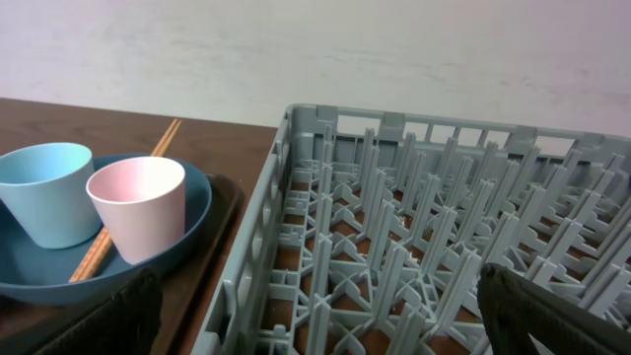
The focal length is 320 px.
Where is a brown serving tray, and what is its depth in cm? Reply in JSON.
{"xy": [21, 315], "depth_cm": 25.2}
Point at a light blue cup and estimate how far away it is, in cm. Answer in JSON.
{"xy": [46, 171], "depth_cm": 30.5}
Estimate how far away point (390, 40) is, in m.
0.512
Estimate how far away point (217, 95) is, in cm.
58.6
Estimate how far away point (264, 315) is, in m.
0.268
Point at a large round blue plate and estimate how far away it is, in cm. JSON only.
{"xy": [37, 267], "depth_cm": 28.8}
